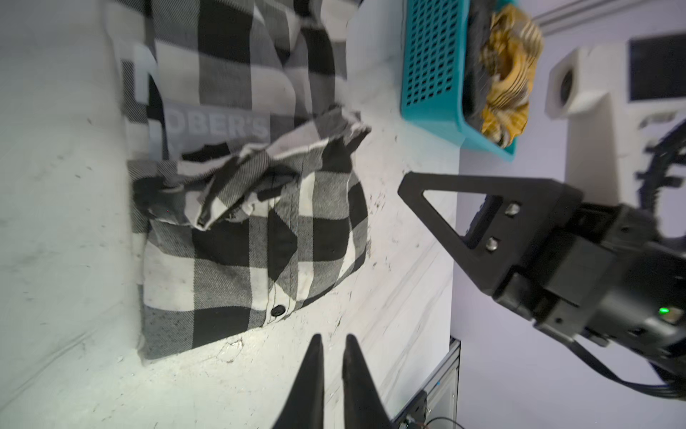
fingertips—the checked cloth at <244, 134> distance? Reply in plain English. -> The gap is 183 mm.
What left-right shift would put the TCP in line with the teal basket at <437, 18>? Reply in plain English. -> 141 mm to the right, roughly.
Robot self-check: advance 900 mm in gripper direction; still short of the teal basket at <437, 18>? Yes or no? -> No.
